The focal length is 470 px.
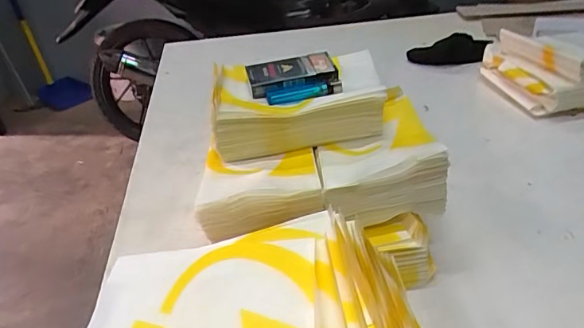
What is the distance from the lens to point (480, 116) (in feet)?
2.651

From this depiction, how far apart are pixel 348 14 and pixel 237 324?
5.889ft

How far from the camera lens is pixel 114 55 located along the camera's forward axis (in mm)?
2030

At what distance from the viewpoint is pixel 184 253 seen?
399 millimetres

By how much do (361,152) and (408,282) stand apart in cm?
13.8

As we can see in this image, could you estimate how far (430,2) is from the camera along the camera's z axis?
2154mm

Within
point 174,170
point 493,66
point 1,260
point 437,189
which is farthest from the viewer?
point 1,260

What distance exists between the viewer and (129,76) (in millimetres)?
2170

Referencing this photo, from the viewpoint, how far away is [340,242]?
0.388 m

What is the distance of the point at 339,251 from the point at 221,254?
0.097 m

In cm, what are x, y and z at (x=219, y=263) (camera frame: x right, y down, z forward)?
(-5.8, 8.0, 38.3)

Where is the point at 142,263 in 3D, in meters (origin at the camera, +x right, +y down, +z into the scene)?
(-0.126, 0.084, 0.399)

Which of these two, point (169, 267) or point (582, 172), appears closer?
point (169, 267)

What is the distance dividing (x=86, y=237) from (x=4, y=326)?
38.1cm

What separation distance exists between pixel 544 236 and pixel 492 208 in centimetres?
6.5

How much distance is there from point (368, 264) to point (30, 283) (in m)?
1.479

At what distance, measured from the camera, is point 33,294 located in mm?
1480

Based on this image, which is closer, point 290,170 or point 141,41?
point 290,170

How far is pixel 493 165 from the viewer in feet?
2.122

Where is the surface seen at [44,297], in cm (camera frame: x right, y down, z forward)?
(-76.6, 41.3, 146.9)

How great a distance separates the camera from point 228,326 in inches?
13.51

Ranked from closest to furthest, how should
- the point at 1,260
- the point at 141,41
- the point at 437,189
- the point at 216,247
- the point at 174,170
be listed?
the point at 216,247 < the point at 437,189 < the point at 174,170 < the point at 1,260 < the point at 141,41

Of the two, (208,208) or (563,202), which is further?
(563,202)
